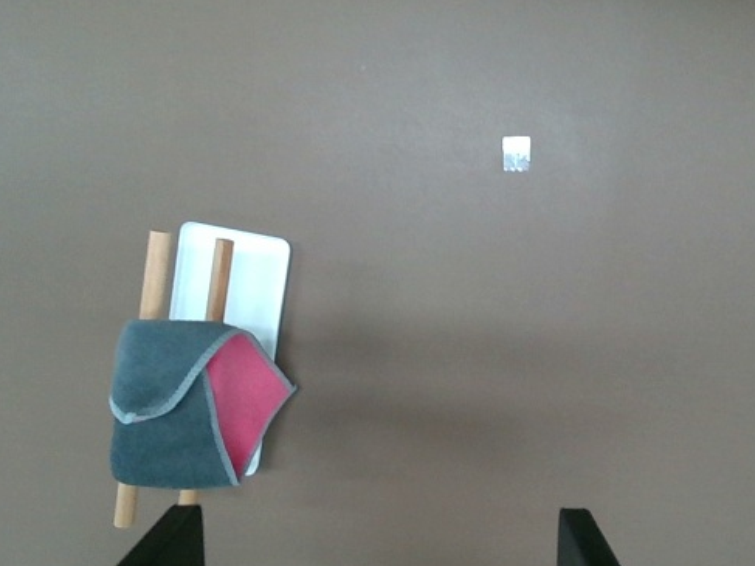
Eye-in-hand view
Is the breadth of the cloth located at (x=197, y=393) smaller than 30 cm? yes
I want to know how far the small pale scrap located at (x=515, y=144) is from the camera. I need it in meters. 0.557 m
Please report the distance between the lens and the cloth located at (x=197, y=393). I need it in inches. 18.4 in
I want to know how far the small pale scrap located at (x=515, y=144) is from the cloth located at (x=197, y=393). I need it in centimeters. 35.0 cm
